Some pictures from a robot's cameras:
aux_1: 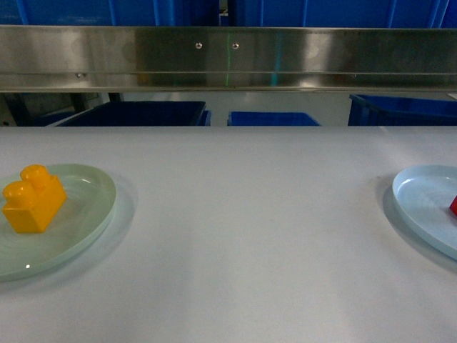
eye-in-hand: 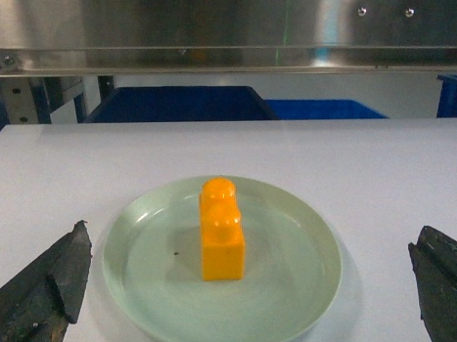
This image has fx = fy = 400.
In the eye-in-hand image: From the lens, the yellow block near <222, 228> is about 27.3 centimeters away.
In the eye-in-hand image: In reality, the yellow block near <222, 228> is 2.9 centimeters wide.
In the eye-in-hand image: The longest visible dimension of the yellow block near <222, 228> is 7.7 centimeters.
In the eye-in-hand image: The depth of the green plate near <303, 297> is 27.9 centimeters.
